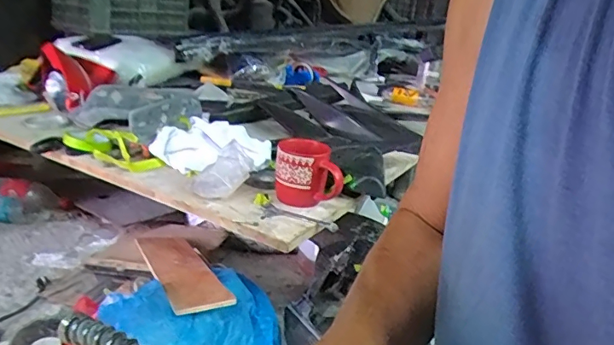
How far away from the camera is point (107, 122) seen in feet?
3.904

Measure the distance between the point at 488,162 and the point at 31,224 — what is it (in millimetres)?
1561

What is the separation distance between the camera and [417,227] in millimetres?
394

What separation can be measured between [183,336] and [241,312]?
0.153 meters

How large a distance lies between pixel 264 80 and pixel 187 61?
0.809 feet

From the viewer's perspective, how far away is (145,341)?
2.800ft

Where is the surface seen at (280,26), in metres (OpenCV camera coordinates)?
(-0.152, -0.821, 2.855)

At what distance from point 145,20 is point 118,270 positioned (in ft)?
3.903

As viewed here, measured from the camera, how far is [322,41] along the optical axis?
6.567 feet

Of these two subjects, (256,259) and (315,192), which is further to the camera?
(256,259)

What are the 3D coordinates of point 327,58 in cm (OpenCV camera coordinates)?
(8.4, -45.7, 203.1)

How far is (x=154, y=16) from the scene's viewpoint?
212.6 cm

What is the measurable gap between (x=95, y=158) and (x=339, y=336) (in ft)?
2.576

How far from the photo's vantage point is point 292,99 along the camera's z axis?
1.385 metres

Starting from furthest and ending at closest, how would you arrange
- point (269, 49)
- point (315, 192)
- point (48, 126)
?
point (269, 49)
point (48, 126)
point (315, 192)

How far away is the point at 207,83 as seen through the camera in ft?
4.911

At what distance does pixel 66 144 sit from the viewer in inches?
39.27

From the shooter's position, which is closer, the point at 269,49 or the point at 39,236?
the point at 39,236

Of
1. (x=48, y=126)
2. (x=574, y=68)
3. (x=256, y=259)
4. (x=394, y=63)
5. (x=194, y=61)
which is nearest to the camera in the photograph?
(x=574, y=68)

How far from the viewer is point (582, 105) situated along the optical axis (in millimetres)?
211

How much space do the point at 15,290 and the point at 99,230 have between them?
32.4 centimetres

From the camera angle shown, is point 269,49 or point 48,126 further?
point 269,49

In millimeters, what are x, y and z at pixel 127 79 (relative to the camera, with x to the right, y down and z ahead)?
(-471, -243, 1328)
